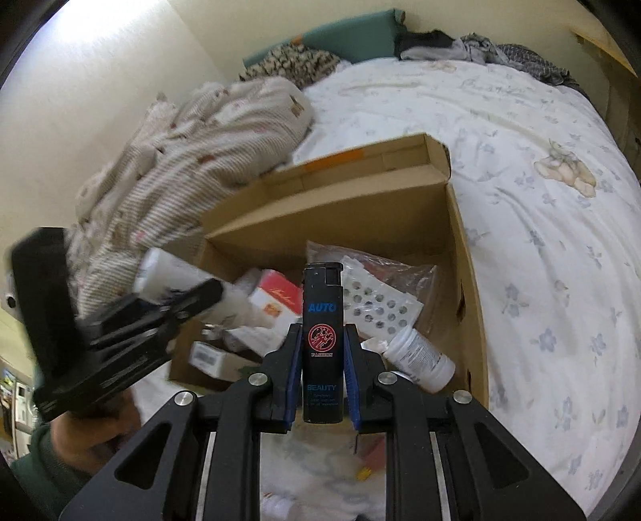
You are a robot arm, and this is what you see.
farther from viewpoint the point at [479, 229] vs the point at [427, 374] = point at [479, 229]
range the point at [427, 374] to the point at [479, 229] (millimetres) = 170
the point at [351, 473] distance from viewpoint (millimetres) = 175
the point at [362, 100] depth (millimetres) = 518
